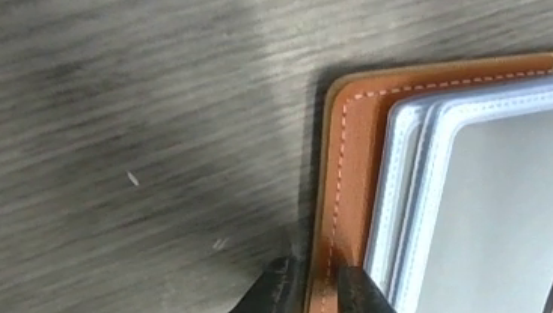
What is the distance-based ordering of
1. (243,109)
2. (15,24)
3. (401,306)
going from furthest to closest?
(401,306) > (243,109) > (15,24)

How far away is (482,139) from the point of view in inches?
5.57

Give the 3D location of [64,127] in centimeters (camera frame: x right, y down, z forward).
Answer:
(-3.6, -0.5, 11.4)

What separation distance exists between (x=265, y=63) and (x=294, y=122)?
1.5 cm

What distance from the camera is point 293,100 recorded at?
0.422 ft

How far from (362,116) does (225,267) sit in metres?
0.044

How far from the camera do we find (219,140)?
0.416ft

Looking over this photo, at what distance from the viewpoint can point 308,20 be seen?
12.2cm

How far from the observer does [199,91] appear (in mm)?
120

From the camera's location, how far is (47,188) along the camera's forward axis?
0.118 meters

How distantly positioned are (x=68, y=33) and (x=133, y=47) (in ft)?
0.034

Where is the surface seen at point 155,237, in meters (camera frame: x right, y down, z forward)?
(-0.024, 0.016, 0.132)

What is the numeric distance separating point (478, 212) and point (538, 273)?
37 mm

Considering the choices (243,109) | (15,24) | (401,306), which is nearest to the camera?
(15,24)

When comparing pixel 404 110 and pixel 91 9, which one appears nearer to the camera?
pixel 91 9

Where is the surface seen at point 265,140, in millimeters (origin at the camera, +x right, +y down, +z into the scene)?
(-2, -3, 131)

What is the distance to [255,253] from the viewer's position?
14.4cm

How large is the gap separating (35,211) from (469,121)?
0.289ft

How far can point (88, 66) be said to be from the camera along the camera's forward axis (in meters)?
0.111

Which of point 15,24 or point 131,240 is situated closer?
point 15,24

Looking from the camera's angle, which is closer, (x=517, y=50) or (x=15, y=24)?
(x=15, y=24)

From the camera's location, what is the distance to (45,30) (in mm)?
106

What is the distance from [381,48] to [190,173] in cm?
4.5
